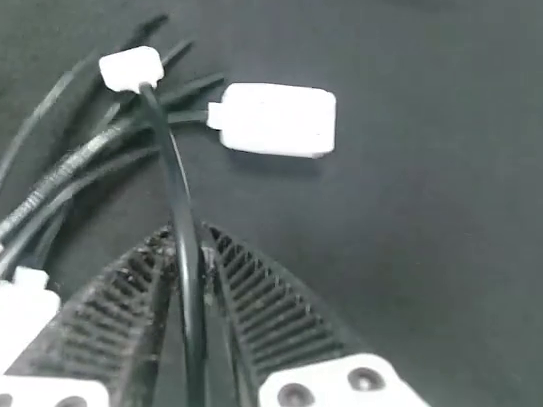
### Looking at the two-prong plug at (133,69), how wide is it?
The two-prong plug at (133,69): about 2.6 cm.

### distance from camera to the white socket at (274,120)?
About 20.5 cm.

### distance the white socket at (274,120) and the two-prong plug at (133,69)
My estimate is 6.5 cm.

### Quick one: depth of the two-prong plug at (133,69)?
The depth is 18.9 cm.

